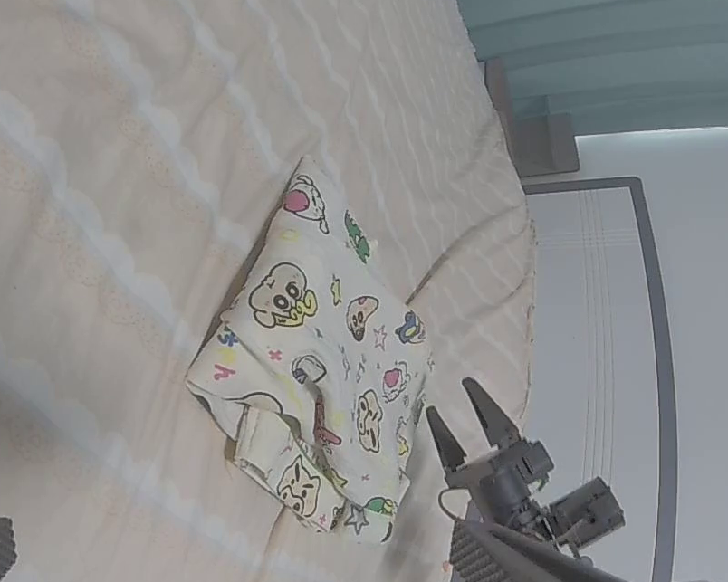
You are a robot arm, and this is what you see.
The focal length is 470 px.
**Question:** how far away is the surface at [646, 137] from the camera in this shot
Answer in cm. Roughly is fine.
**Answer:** 167

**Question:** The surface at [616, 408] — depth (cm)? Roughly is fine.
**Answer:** 110

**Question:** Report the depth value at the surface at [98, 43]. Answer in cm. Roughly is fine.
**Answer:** 20

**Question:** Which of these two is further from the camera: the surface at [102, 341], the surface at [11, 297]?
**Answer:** surface at [102, 341]

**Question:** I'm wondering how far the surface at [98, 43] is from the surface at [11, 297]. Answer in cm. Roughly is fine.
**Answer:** 14

